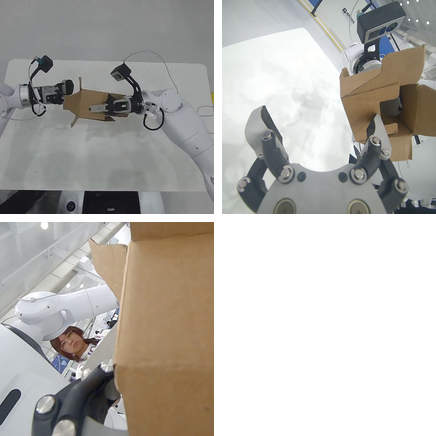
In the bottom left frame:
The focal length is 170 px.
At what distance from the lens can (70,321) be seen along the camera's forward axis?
536 mm

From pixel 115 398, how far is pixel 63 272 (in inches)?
251.94

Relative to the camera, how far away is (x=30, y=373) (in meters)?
0.378

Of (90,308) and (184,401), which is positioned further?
(90,308)

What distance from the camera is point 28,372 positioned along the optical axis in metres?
0.374

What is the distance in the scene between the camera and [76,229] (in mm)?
5954

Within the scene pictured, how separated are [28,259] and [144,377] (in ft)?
19.796

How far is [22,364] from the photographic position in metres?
0.373

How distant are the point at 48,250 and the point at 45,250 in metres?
0.190

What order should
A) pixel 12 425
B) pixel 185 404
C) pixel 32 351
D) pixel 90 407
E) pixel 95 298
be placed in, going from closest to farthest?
1. pixel 185 404
2. pixel 90 407
3. pixel 12 425
4. pixel 32 351
5. pixel 95 298

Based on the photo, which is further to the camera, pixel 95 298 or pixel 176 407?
pixel 95 298

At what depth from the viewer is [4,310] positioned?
16.960 feet

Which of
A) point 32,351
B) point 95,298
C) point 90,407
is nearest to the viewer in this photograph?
point 90,407

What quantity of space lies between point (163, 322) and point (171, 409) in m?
0.031

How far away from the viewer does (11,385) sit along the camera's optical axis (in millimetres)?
344

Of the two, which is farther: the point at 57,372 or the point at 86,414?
the point at 57,372

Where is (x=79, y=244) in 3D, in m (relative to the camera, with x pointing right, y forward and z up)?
(-1.093, 6.403, 3.257)

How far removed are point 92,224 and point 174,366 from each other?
24.342ft

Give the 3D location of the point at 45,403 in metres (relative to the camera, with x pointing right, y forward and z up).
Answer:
(-0.026, 0.076, -0.031)

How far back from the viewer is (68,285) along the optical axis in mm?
6191

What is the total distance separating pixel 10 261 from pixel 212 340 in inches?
226.12

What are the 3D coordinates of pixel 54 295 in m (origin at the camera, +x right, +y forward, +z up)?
(-0.152, 0.498, 0.098)

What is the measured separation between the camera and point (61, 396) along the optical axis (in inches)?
3.13
